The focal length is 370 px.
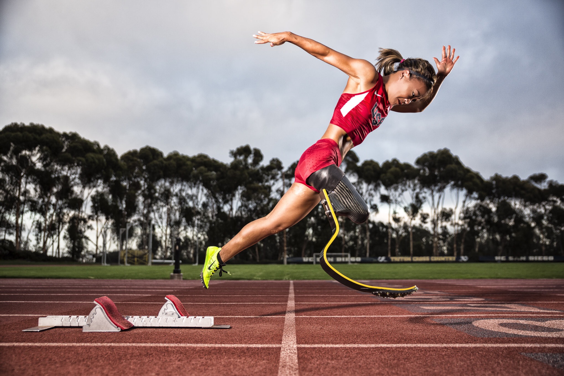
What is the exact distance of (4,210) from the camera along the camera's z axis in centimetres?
3772

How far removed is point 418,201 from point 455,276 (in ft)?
124

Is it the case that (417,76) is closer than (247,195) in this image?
Yes

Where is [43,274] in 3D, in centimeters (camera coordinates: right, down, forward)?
(-990, 358, 1559)

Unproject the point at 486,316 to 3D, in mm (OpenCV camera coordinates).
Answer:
(2234, 1406, 4098)

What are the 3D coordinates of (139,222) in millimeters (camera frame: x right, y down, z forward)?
(-17639, 4294, 46406)

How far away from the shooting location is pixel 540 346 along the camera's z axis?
8.62 ft

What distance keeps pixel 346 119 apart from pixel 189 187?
1837 inches

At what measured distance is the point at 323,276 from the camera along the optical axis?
47.8 ft

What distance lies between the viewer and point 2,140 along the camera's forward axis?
119 ft

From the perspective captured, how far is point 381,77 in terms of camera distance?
322 cm

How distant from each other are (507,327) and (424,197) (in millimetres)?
51160

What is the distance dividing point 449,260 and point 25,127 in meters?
49.4

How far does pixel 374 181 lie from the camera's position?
51.1m

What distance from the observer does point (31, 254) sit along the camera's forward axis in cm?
3497

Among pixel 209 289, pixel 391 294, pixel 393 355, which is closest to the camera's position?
pixel 393 355

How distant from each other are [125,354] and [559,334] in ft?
11.0

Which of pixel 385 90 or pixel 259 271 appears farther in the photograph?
pixel 259 271

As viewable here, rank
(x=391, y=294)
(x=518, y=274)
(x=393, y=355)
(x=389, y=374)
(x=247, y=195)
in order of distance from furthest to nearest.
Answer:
(x=247, y=195), (x=518, y=274), (x=391, y=294), (x=393, y=355), (x=389, y=374)

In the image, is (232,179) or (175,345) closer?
(175,345)

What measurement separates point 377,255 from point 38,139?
44.1 meters

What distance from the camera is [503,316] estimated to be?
4.07m

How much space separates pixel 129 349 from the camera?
8.77 ft
